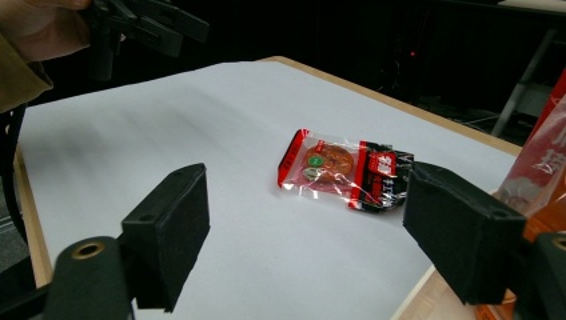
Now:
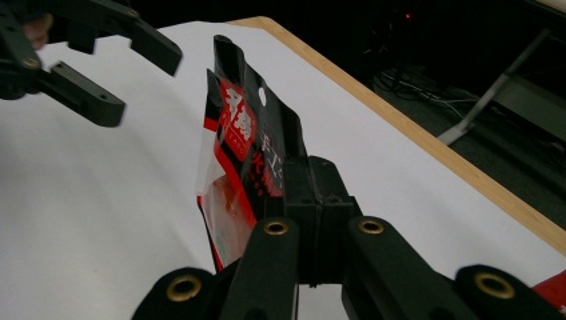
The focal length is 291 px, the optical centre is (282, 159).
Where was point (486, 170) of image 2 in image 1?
hidden
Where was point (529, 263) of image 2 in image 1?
hidden
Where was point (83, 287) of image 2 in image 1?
hidden
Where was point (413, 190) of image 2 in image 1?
[425, 149]
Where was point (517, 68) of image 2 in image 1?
[530, 76]
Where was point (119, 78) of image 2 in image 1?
[168, 101]
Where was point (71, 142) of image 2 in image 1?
[136, 140]
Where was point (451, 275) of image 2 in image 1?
hidden
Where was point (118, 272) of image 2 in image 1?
hidden
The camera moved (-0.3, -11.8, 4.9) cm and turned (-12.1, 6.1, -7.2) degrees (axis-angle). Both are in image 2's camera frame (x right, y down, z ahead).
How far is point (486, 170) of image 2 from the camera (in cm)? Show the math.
Match in image 1: hidden, so can't triangulate
Depth by eye ≈ 147.2 cm
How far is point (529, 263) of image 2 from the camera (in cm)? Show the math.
Match in image 1: hidden, so can't triangulate
Depth by eye ≈ 32.6 cm
